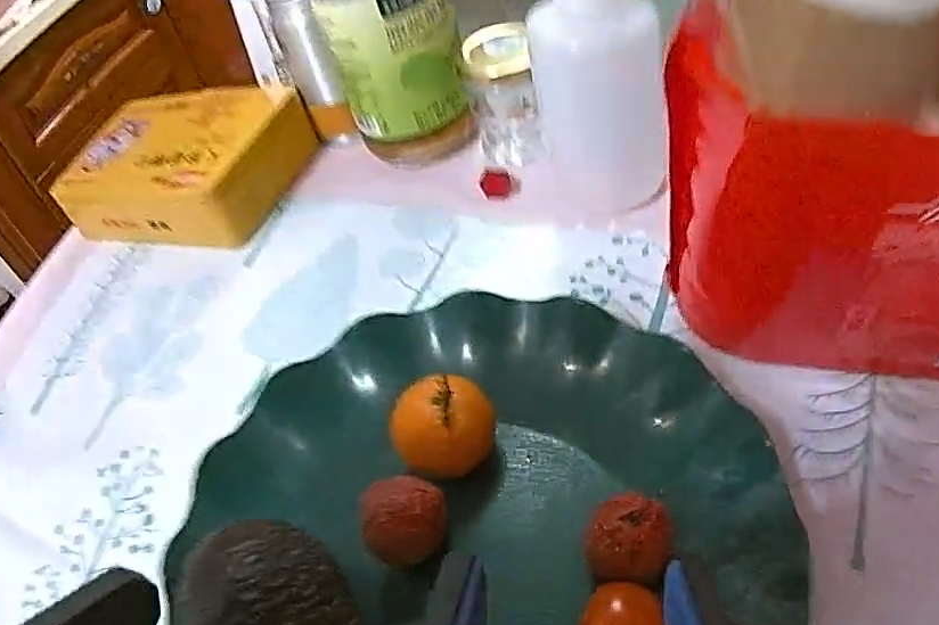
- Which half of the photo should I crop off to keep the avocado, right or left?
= right
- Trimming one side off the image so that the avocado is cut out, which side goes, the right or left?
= left
